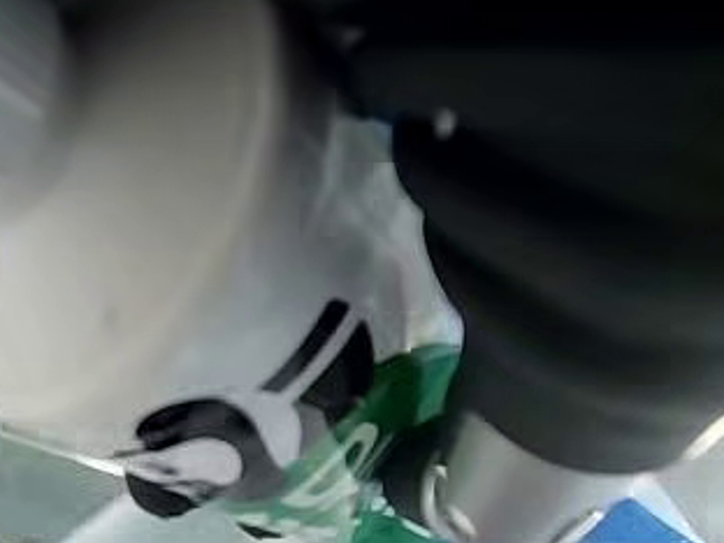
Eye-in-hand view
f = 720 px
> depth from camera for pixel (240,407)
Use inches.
4.5
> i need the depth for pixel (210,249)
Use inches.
3.6
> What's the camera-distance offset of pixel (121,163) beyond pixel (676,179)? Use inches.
1.5
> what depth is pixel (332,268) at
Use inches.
4.4
